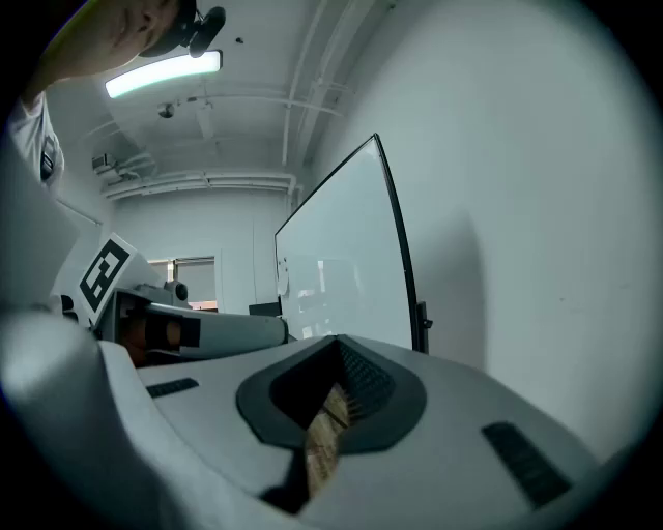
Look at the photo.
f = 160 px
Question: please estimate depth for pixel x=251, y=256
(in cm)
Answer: 215.3 cm

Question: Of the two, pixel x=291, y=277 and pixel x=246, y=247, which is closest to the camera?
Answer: Pixel x=291, y=277

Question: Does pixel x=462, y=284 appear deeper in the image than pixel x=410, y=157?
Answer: No

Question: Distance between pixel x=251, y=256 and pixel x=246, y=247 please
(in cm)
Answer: 14.9 cm

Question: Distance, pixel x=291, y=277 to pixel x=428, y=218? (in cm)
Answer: 94.8 cm

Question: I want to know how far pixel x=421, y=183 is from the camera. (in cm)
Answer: 73.1 cm

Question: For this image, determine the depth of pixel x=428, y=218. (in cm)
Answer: 72.5 cm

